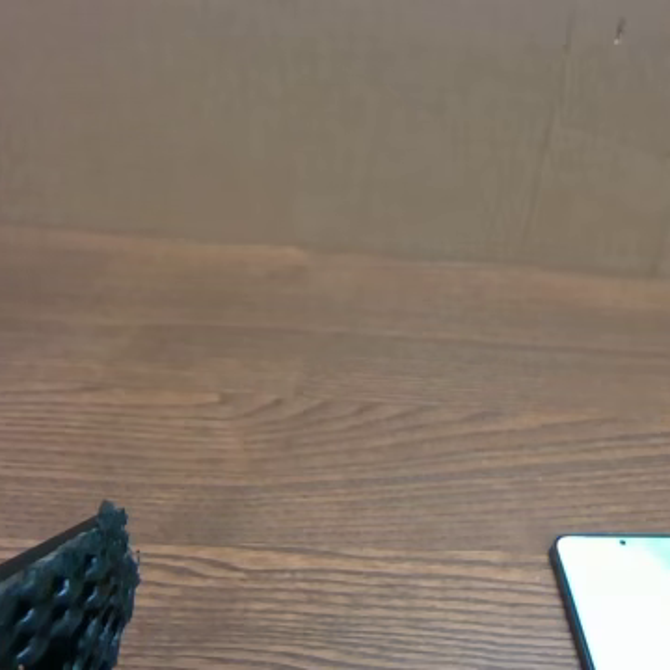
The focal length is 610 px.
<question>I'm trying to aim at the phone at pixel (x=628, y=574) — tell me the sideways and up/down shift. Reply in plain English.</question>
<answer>10.2 centimeters right and 16.5 centimeters down to line up with the phone at pixel (x=628, y=574).</answer>
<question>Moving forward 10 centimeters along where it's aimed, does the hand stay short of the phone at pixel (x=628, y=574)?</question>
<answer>yep</answer>
